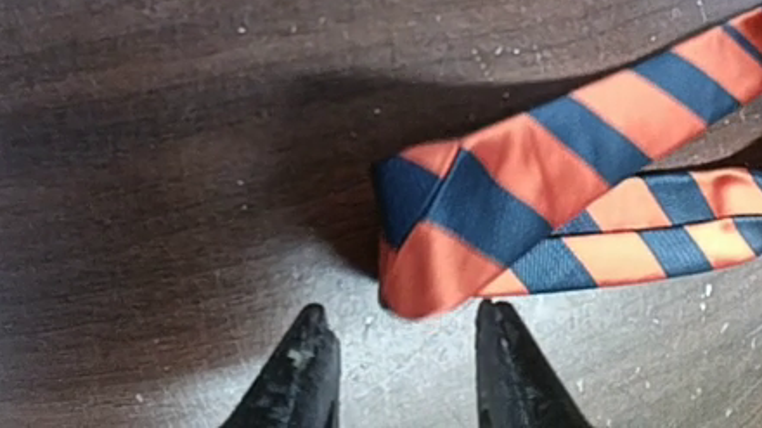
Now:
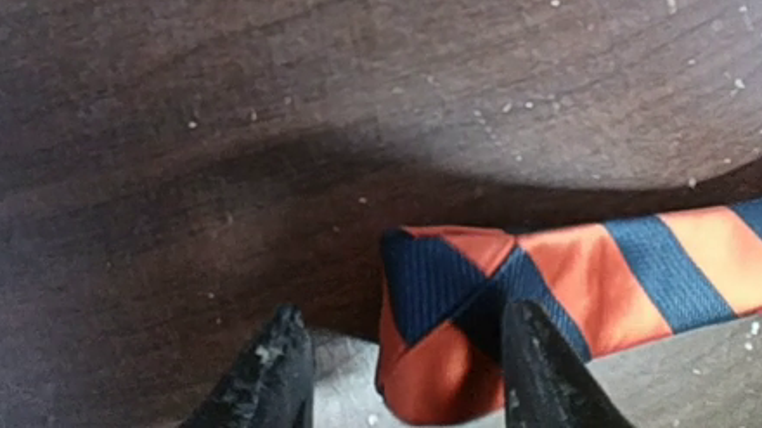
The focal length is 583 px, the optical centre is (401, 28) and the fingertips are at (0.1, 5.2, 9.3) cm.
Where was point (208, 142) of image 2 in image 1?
[254, 47]
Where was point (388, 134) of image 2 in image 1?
[402, 57]
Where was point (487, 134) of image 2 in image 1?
[481, 70]
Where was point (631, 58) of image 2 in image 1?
[601, 26]
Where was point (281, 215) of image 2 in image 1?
[308, 116]
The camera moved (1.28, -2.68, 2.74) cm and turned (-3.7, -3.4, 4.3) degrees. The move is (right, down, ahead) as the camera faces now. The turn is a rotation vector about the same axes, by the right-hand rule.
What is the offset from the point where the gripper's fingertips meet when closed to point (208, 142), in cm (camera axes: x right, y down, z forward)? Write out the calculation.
In image 1: (254, 47)
Lens distortion: small
With the camera's turn undone = (254, 47) rotated by (3.7, 3.4, -4.3) degrees = (291, 19)
Shift in y = 19 - 142 = -123 px
Pixels from centre = 19 - 28 = -9 px
Depth = (focal length * move down - pixels from centre * move ahead) / shift = (583 * (-2.68) - (-9) * 2.74) / (-123) = (-1562.44 - (-24.66)) / (-123) = -1537.78 / (-123) = 12.5 cm
Right of the camera ≈ -4.3 cm
Down from the camera ≈ 2.6 cm
Offset = (right, down, depth) - fingertips = (-4.3, 2.6, 12.5) - (0.1, 5.2, 9.3) = (-4.4, -2.6, 3.2) cm
Would the fingertips close on that exact spot? no
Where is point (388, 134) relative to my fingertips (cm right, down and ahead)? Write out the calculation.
In image 1: (402, 57)
Lens distortion: small
With the camera's turn undone = (402, 57) rotated by (3.7, 3.4, -4.3) degrees = (437, 18)
Shift in y = 18 - 134 = -116 px
Pixels from centre = 18 - 28 = -10 px
Depth = (focal length * move down - pixels from centre * move ahead) / shift = (583 * (-2.68) - (-10) * 2.74) / (-116) = (-1562.44 - (-27.4)) / (-116) = -1535.04 / (-116) = 13.2 cm
Right of the camera = (x - centre x) * depth / focal length = (388 - 401) * 13.2 / 583 = -0.3 cm
Down from the camera = (y - centre y) * depth / focal length = (134 - 28) * 13.2 / 583 = 2.4 cm
Offset = (right, down, depth) - fingertips = (-0.3, 2.4, 13.2) - (0.1, 5.2, 9.3) = (-0.4, -2.8, 3.9) cm
Would the fingertips close on that exact spot? no
